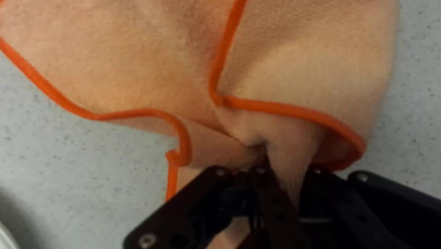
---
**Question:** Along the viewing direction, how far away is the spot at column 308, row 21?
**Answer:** Roughly 12.7 centimeters.

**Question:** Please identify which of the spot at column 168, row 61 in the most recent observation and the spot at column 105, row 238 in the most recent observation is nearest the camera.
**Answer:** The spot at column 168, row 61 in the most recent observation.

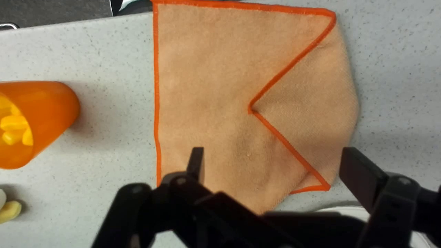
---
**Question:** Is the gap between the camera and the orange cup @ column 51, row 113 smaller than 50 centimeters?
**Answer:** Yep.

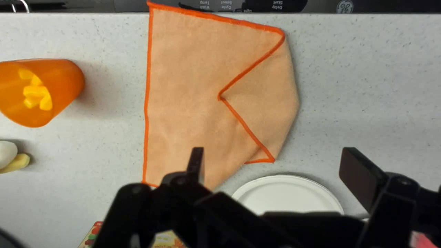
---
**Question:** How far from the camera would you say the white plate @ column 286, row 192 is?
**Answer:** Roughly 38.5 centimeters.

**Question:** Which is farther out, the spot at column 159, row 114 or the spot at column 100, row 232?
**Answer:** The spot at column 159, row 114.

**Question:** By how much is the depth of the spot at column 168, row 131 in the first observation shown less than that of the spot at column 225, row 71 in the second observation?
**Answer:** 8.9 centimeters.

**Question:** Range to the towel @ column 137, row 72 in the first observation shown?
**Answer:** Roughly 14.2 centimeters.

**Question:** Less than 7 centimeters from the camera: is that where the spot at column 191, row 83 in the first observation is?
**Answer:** Nope.

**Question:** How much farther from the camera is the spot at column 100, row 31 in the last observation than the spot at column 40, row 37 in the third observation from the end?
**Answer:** 18.4 centimeters.

